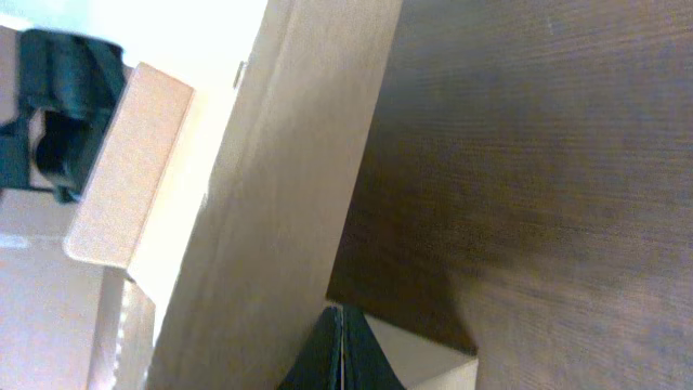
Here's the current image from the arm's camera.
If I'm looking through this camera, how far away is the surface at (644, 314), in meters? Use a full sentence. From where the picture was taken, the surface at (644, 314) is about 0.115 meters away.
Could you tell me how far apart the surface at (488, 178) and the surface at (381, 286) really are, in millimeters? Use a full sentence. The vector from the surface at (488, 178) to the surface at (381, 286) has a length of 83 millimeters.
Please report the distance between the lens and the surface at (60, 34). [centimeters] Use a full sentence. From the viewpoint of this photo, the surface at (60, 34) is 26.7 centimeters away.
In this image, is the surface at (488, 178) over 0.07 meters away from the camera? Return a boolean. true
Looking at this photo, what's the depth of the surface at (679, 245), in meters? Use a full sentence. The surface at (679, 245) has a depth from the camera of 0.111 meters.
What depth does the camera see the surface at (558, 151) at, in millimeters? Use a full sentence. Measured from the camera, the surface at (558, 151) is 140 millimeters away.
